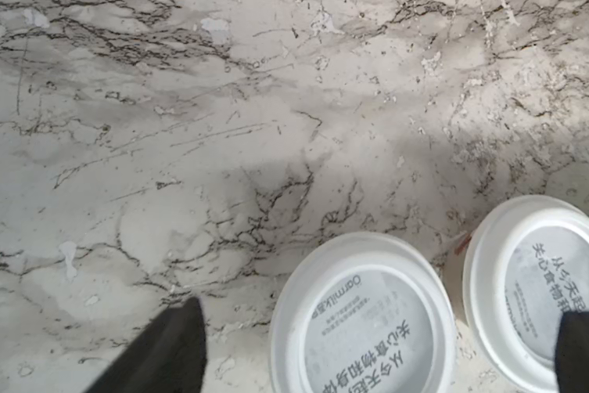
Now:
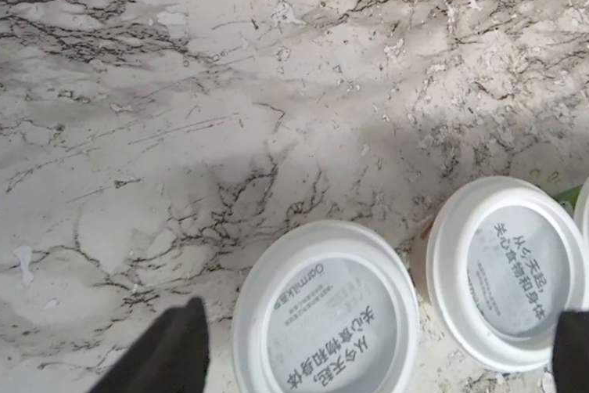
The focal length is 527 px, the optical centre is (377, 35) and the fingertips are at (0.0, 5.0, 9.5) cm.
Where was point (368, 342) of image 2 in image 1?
[403, 357]
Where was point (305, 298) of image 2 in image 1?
[342, 309]
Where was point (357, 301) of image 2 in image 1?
[393, 314]
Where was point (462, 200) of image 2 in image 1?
[500, 219]
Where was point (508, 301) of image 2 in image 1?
[546, 323]
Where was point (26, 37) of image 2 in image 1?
[77, 38]
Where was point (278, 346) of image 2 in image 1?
[314, 355]
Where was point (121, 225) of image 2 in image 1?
[161, 226]
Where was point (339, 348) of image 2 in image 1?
[375, 361]
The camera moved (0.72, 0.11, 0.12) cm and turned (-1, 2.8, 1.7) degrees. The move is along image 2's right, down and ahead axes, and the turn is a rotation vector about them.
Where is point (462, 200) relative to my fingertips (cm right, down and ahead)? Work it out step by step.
Same point in image 1: (500, 219)
Lens distortion: small
Corrected for the turn = (500, 219) rotated by (1, -2.8, -1.7) degrees = (478, 204)
Parallax in x = 478 - 462 = 16 px
Pixels from centre = 478 - 377 = 101 px
Depth = (focal length * move right - pixels from centre * move ahead) / parallax = (527 * 0.72 - 101 * 0.12) / 16 = (379.44 - 12.12) / 16 = 367.32 / 16 = 23.0 cm
Right of the camera ≈ 3.7 cm
Down from the camera ≈ 6.7 cm
Offset = (right, down, depth) - fingertips = (3.7, 6.7, 23.0) - (0.0, 5.0, 9.5) = (3.7, 1.7, 13.5) cm
Between the fingers? no
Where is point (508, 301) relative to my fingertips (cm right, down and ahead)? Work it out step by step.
Same point in image 1: (546, 323)
Lens distortion: small
Corrected for the turn = (546, 323) rotated by (1, -2.8, -1.7) degrees = (525, 302)
Parallax in x = 525 - 508 = 17 px
Pixels from centre = 525 - 377 = 148 px
Depth = (focal length * move right - pixels from centre * move ahead) / parallax = (527 * 0.72 - 148 * 0.12) / 17 = (379.44 - 17.76) / 17 = 361.68 / 17 = 21.3 cm
Right of the camera ≈ 5.3 cm
Down from the camera ≈ 10.0 cm
Offset = (right, down, depth) - fingertips = (5.3, 10.0, 21.3) - (0.0, 5.0, 9.5) = (5.3, 5.0, 11.8) cm
Between the fingers? no
